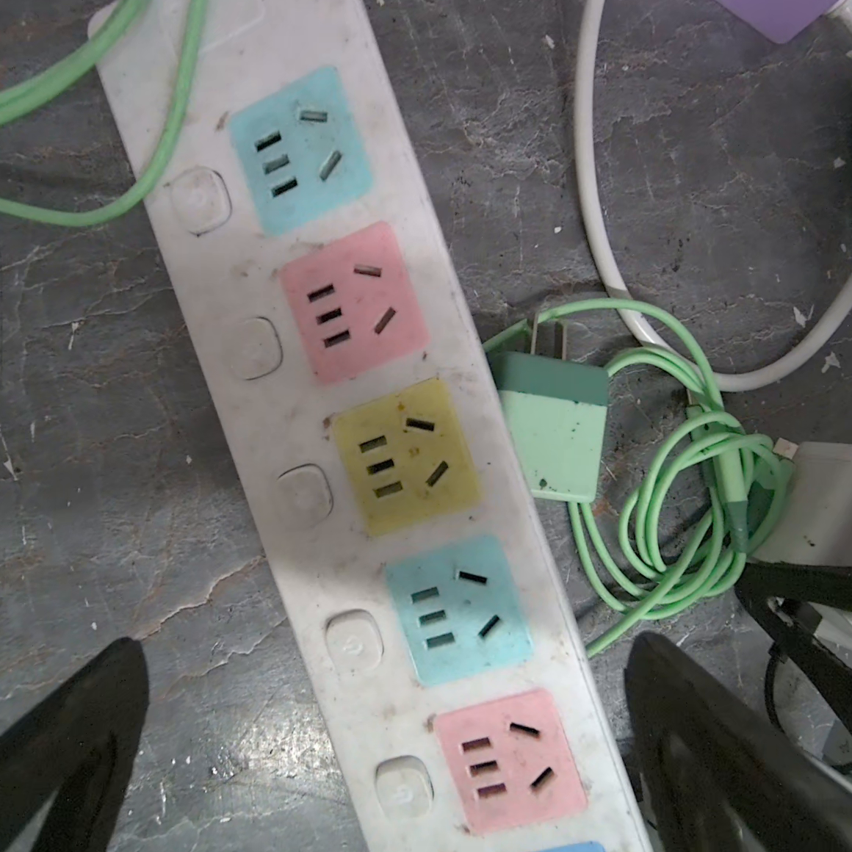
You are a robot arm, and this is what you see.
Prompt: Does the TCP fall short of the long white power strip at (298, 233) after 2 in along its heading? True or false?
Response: true

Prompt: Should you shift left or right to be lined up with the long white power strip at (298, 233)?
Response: left

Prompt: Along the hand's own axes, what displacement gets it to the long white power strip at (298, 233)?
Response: left: 0.9 in / up: 2.4 in / forward: 3.2 in

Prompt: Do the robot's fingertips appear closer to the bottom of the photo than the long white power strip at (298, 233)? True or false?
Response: true

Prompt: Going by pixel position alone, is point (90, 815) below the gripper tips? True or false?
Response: true

